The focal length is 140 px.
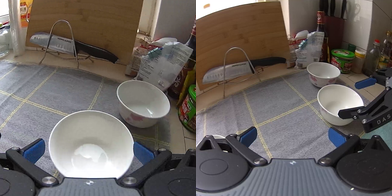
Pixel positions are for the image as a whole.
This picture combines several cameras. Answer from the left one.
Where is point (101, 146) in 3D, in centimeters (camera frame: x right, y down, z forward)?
(0.6, 7.8, 21.2)

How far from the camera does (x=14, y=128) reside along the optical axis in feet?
0.741

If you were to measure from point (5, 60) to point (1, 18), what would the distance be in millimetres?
397

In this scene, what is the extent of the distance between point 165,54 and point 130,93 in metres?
0.144

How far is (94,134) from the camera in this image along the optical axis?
21.6cm

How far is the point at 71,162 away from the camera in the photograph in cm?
18.3

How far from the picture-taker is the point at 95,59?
0.481m

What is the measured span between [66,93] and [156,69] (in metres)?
0.237

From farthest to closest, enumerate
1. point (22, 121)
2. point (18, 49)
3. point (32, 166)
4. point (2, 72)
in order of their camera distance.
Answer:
1. point (18, 49)
2. point (2, 72)
3. point (22, 121)
4. point (32, 166)

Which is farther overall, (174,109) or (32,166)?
(174,109)

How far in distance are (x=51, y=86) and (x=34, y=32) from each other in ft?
0.725

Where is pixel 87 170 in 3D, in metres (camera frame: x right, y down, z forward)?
(-0.015, 0.105, 0.179)

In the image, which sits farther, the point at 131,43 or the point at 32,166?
the point at 131,43

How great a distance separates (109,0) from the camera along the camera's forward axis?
12.21 inches

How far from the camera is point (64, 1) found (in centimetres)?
33.4

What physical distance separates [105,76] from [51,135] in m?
0.267

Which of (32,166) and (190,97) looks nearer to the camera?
(32,166)

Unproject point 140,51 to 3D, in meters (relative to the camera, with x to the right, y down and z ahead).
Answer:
(0.130, -0.140, 0.381)

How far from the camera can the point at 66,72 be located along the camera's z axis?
15.42 inches

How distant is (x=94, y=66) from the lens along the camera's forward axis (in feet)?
1.436

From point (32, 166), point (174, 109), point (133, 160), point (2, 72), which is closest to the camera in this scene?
point (32, 166)

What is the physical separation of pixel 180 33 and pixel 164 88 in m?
0.193

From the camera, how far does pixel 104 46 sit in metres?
0.358
